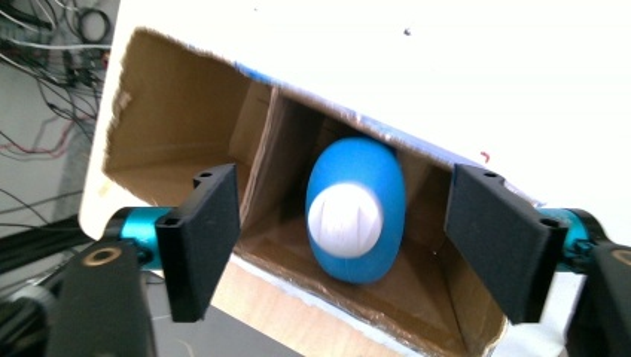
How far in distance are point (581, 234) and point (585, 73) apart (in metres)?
0.27

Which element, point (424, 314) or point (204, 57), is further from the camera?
point (204, 57)

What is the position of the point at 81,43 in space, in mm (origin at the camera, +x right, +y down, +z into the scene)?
(-879, -505, 1205)

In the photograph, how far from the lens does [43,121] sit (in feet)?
4.30

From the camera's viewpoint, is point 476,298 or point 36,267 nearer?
point 476,298

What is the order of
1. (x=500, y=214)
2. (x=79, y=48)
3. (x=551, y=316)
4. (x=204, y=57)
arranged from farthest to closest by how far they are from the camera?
(x=79, y=48) → (x=551, y=316) → (x=204, y=57) → (x=500, y=214)

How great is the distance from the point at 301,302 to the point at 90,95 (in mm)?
1295

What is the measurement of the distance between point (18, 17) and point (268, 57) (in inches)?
58.88

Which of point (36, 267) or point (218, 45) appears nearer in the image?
point (218, 45)

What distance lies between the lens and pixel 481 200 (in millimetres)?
90

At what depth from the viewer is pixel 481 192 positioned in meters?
0.09

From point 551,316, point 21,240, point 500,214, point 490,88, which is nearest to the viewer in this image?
point 500,214

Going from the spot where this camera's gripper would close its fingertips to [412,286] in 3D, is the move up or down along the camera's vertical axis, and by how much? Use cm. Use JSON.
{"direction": "down", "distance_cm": 7.3}

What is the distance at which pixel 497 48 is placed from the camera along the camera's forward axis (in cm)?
28.0

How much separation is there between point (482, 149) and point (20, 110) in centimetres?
173.3

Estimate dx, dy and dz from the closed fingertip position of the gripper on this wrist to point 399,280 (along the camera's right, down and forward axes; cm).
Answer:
(5.2, 6.9, 12.4)

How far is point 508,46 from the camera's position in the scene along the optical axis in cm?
27.8

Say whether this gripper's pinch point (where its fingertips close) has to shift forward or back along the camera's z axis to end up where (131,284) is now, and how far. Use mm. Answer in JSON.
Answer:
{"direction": "back", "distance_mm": 57}

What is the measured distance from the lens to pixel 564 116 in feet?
0.90

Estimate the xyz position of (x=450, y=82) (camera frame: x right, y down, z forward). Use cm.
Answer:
(12.5, -8.7, 29.4)

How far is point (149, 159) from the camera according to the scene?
24.6cm

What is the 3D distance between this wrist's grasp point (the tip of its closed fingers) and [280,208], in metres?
0.16

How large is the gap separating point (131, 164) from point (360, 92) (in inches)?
8.28

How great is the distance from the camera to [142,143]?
0.23 meters

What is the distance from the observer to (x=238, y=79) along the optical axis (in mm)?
315

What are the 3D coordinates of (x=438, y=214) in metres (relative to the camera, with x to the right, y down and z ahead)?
(0.121, 0.036, 0.312)

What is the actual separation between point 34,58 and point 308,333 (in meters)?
1.54
